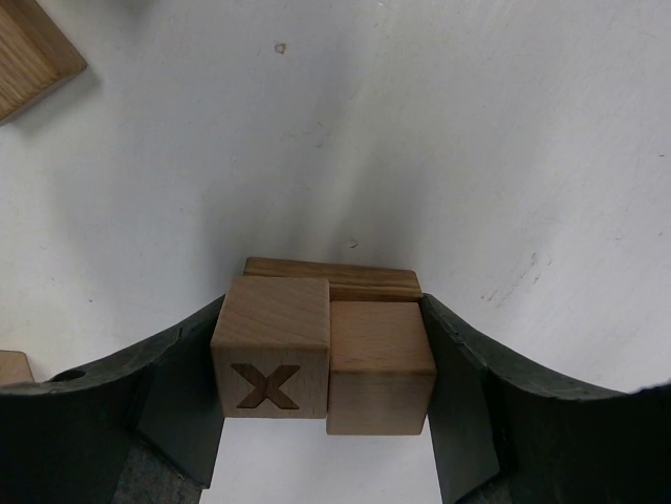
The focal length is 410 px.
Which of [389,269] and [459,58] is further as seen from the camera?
[389,269]

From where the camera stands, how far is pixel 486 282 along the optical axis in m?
0.15

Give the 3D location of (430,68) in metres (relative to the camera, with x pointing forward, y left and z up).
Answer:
(0.111, -0.023, 0.049)

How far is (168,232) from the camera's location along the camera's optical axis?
0.438ft

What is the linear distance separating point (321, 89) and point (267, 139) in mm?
21

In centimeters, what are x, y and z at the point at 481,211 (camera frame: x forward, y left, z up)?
(13.6, -4.6, 1.3)

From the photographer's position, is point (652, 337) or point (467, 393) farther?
point (652, 337)

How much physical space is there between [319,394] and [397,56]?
0.305 feet

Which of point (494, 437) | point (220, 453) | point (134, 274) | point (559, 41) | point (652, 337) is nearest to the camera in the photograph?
point (494, 437)

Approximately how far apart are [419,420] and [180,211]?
9.6cm

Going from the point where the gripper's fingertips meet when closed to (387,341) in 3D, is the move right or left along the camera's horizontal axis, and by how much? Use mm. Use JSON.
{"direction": "right", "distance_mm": 18}

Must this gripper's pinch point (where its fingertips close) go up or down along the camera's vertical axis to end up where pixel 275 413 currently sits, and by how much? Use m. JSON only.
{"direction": "down", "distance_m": 0.028}

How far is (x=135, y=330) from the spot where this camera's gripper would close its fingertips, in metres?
0.07

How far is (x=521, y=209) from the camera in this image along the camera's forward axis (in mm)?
137

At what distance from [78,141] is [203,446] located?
0.09 meters

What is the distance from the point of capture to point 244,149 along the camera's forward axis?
120mm

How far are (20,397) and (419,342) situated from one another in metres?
0.09

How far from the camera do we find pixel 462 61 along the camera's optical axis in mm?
111

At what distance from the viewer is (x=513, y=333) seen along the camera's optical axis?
168mm

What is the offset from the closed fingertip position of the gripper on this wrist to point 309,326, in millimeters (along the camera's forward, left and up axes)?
(-39, 4, -2)

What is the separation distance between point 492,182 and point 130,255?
0.12 m

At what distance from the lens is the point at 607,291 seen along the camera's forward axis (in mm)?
159

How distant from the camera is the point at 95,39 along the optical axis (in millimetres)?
103

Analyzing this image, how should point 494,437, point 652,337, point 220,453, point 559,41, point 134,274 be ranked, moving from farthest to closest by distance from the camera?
point 220,453
point 652,337
point 134,274
point 559,41
point 494,437

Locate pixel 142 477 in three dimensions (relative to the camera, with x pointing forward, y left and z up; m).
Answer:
(0.077, 0.038, -0.043)

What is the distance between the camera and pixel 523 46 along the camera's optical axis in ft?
0.36
